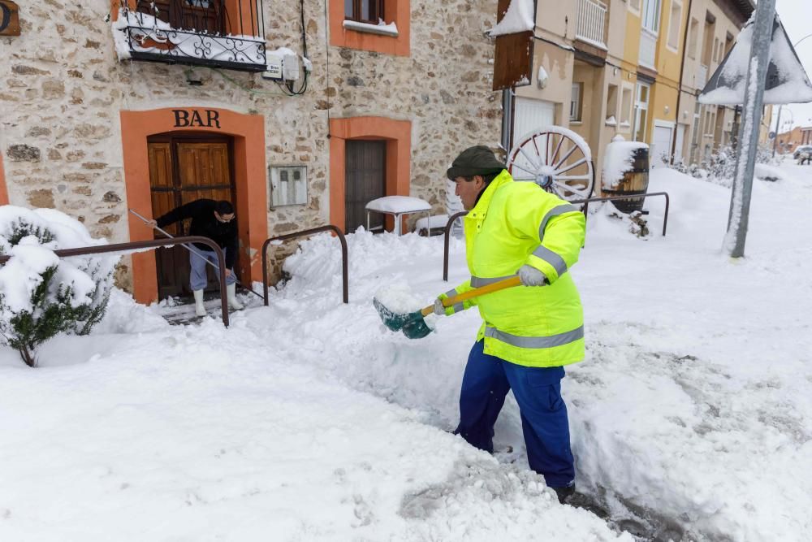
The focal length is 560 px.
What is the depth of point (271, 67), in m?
6.16
